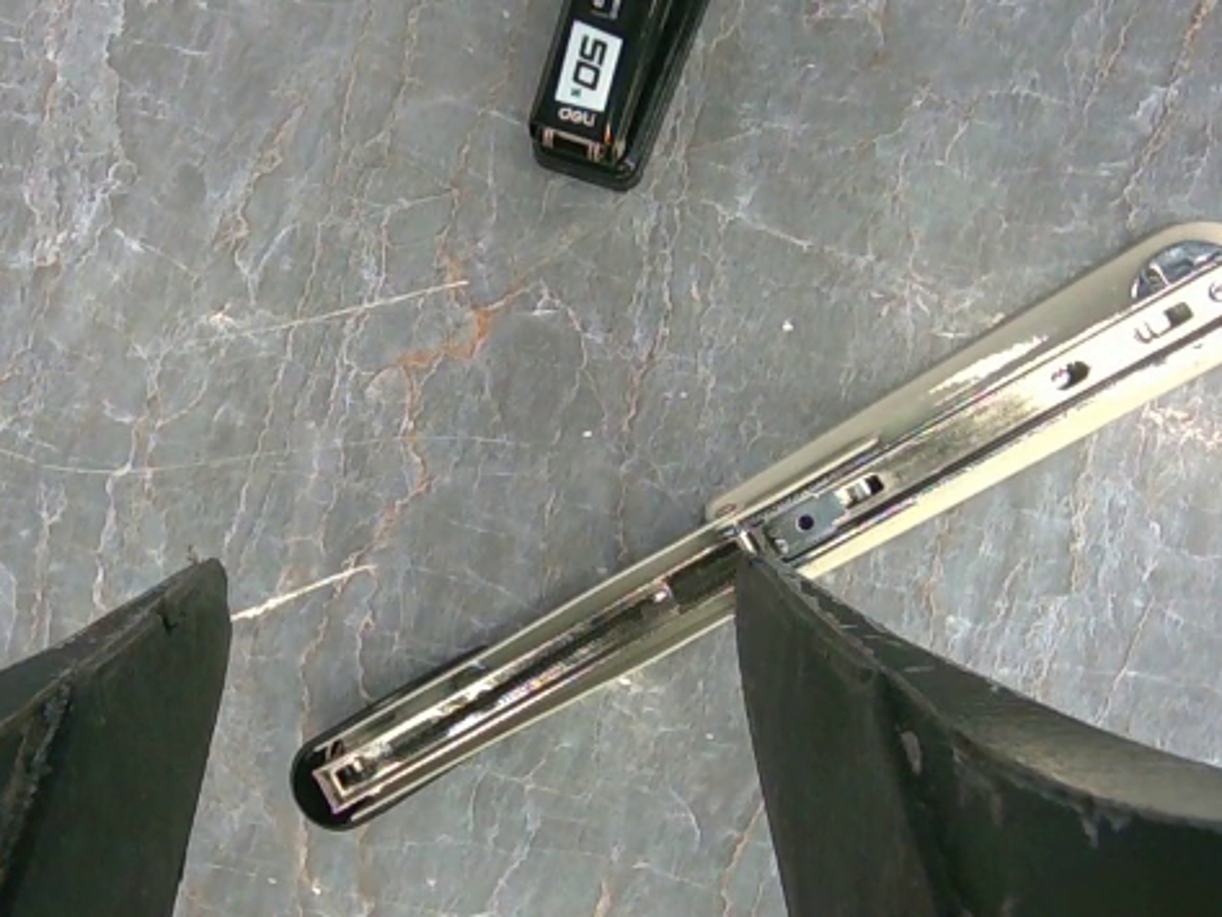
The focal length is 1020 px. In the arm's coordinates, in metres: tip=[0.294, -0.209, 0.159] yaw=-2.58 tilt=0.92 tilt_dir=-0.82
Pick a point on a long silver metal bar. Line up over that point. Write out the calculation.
Long silver metal bar: pixel (1192, 295)
Going straight down, the gripper lands at: (604, 534)
Gap right in the picture: about 0.148 m
Gap up in the picture: about 0.061 m
Picture right, in the arm's axes = (cos(yaw), sin(yaw)) = (cos(-2.58), sin(-2.58)) = (-0.846, -0.533)
Picture up, in the arm's axes = (-sin(yaw), cos(yaw)) = (0.533, -0.846)
Move = gap right * picture right + gap up * picture up = 0.148 * (-0.846, -0.533) + 0.061 * (0.533, -0.846) = (-0.093, -0.130) m
New position = tip + move = (0.294, -0.209) + (-0.093, -0.130) = (0.201, -0.339) m
Length of the move = sqrt((-0.093)^2 + (-0.130)^2) = 0.160 m
Lined up before moving (within 0.02 m)? 0.160 >= 0.02, so no
